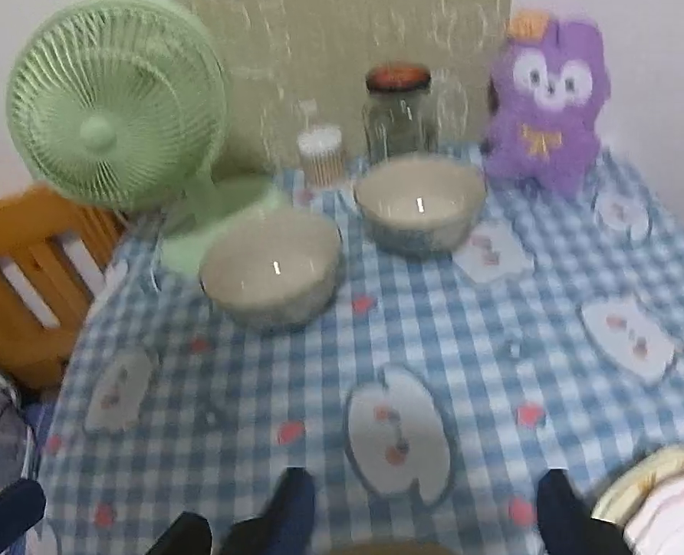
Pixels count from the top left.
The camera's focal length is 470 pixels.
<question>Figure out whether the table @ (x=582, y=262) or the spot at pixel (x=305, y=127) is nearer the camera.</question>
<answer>the table @ (x=582, y=262)</answer>
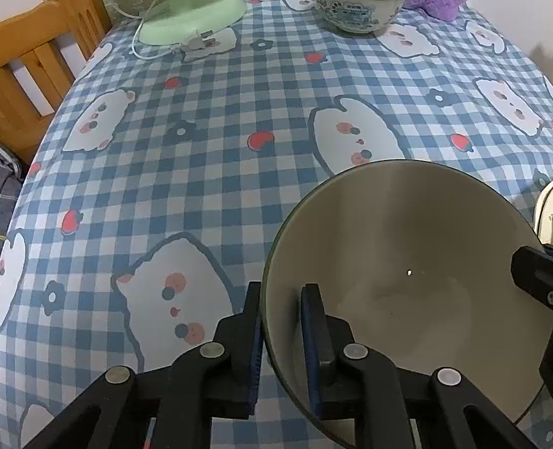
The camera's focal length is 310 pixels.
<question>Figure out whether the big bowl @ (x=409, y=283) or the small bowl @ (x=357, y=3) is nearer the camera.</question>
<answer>the big bowl</answer>
